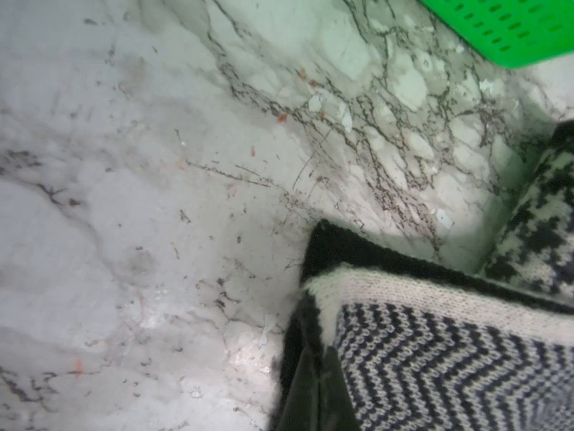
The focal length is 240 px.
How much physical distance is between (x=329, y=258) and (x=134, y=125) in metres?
0.103

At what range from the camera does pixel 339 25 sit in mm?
125

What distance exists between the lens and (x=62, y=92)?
105mm

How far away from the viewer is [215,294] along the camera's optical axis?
0.119 meters

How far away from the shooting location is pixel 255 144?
0.393ft

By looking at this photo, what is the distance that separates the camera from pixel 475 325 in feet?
0.353

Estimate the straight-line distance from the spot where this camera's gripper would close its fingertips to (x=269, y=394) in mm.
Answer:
52

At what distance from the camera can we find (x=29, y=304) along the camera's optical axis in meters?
0.106

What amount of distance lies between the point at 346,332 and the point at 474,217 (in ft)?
0.367

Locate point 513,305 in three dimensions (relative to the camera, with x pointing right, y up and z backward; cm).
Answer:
(11.0, -4.1, -10.4)

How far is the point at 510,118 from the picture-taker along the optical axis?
0.491 ft

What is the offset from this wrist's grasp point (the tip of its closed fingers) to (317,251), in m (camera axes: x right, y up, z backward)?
(0.006, 0.035, -0.030)

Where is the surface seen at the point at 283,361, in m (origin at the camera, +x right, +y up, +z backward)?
(-0.001, -0.072, -0.127)

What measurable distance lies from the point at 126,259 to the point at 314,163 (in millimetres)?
95

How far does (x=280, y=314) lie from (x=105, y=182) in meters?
0.095

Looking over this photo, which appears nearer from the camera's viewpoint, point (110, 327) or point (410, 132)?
point (110, 327)

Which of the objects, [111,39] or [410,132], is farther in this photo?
[410,132]

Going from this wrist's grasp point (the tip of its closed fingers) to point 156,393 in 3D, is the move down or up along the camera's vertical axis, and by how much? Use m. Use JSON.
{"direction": "down", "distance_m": 0.024}

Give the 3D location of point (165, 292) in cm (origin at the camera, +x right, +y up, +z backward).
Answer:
(-5.4, -3.3, -11.5)

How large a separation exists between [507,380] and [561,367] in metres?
0.030

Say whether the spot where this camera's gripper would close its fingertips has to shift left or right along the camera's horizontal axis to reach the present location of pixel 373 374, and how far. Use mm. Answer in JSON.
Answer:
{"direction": "right", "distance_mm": 35}

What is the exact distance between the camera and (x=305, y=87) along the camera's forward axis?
0.123 metres

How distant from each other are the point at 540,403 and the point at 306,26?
229mm

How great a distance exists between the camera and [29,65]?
10.3 cm
